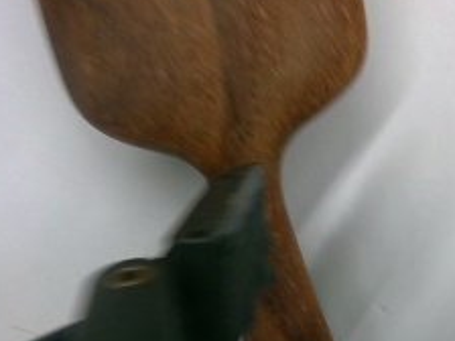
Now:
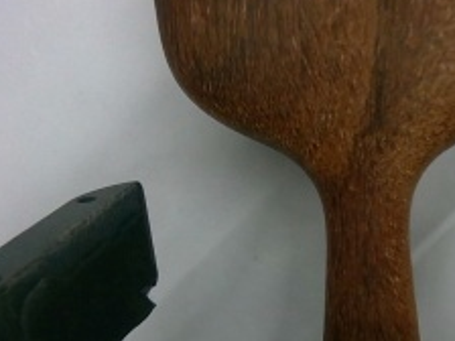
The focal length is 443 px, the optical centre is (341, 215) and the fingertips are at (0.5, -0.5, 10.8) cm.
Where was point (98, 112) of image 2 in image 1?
[27, 156]
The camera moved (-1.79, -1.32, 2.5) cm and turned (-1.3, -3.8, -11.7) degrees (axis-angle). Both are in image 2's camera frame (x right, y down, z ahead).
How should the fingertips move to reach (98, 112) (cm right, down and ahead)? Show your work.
In image 1: (27, 156)
Lens distortion: small
Corrected for the turn = (27, 156) rotated by (1.3, 3.8, 11.7) degrees = (86, 91)
Disparity in y = 91 - 112 = -21 px
Pixels from centre = 91 - 215 = -124 px
Depth = (focal length · move down - pixels from centre · move ahead) / disparity = (443 · (-1.32) - (-124) · 2.5) / (-21) = (-584.76 - (-310)) / (-21) = -274.76 / (-21) = 13.1 cm
Right of the camera = (x - centre x) · depth / focal length = (98 - 341) · 13.1 / 443 = -7.2 cm
Down from the camera = (y - centre y) · depth / focal length = (112 - 215) · 13.1 / 443 = -3.0 cm
Offset = (right, down, depth) - fingertips = (-7.2, -3.0, 13.1) - (0.5, -0.5, 10.8) = (-7.7, -2.5, 2.3) cm
Would the fingertips close on that exact spot? no
